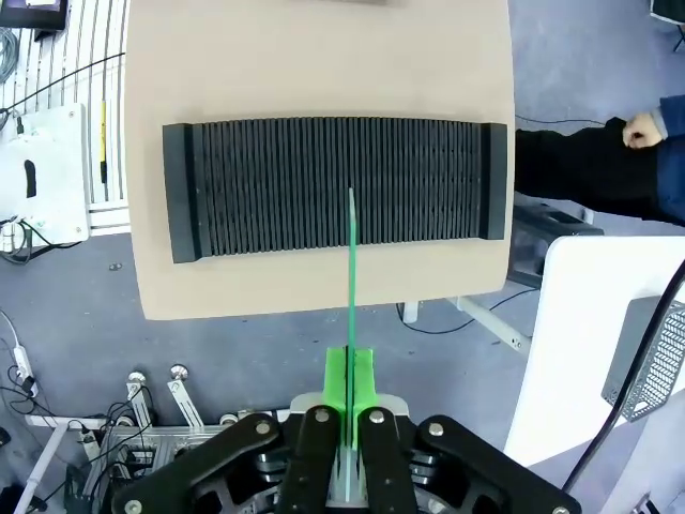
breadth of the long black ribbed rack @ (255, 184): 17.6 centimeters
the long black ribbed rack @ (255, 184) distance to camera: 48.8 centimeters
